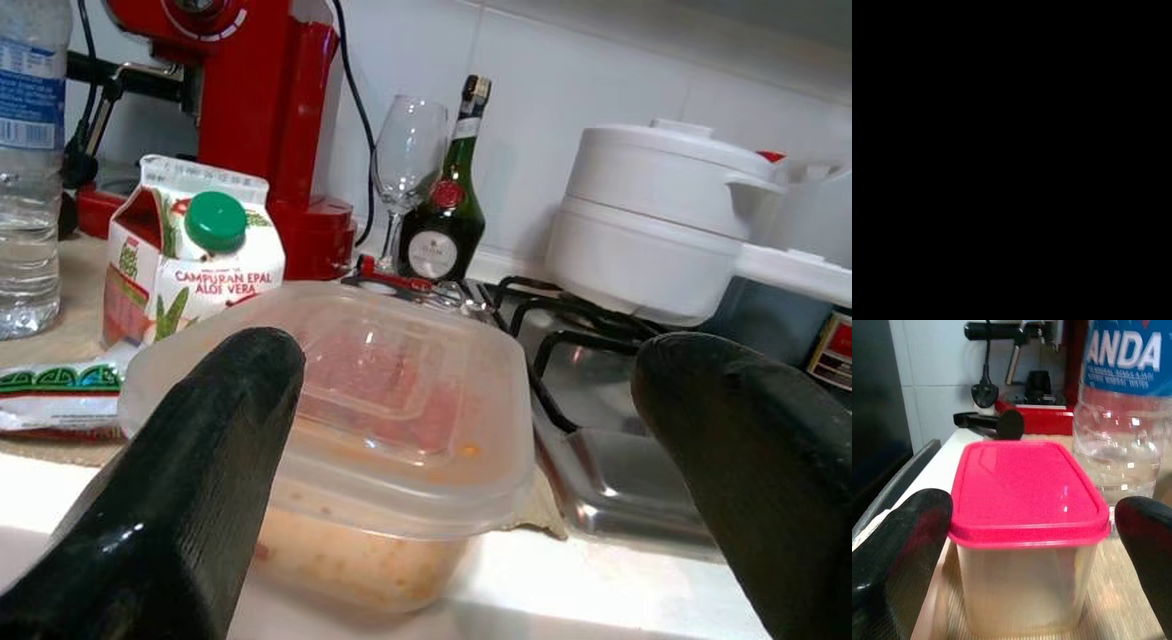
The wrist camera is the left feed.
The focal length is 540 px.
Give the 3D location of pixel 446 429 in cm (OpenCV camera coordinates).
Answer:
(0.8, 4.1, 18.9)

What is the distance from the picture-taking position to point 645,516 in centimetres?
24.5

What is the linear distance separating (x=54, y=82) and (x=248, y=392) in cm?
26.0

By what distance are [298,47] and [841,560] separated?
0.516 meters

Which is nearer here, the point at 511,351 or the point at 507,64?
the point at 511,351

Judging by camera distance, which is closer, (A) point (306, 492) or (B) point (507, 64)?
(A) point (306, 492)

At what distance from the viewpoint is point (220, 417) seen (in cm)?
6.7

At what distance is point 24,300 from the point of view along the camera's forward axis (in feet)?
0.907

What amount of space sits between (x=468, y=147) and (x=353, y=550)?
1.643ft

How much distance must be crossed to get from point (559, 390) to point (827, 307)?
15.00 inches

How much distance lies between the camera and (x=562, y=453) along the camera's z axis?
0.929ft

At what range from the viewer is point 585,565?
0.711ft

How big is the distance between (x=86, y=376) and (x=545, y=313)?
0.420 metres

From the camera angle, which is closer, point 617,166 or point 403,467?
point 403,467

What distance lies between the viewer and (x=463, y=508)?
5.57 inches

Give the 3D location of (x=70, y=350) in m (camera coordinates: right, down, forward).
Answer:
(-0.182, 0.020, 0.279)

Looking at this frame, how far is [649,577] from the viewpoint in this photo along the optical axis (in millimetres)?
219

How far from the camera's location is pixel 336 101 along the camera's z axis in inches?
22.50

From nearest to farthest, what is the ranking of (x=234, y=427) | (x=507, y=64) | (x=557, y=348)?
(x=234, y=427) → (x=557, y=348) → (x=507, y=64)

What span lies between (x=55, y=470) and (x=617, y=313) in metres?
0.470

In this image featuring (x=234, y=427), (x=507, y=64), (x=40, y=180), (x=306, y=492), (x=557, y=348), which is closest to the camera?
(x=234, y=427)

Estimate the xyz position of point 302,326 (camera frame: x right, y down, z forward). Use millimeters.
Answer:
(-56, 7, 251)

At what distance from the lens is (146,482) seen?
5.6 cm
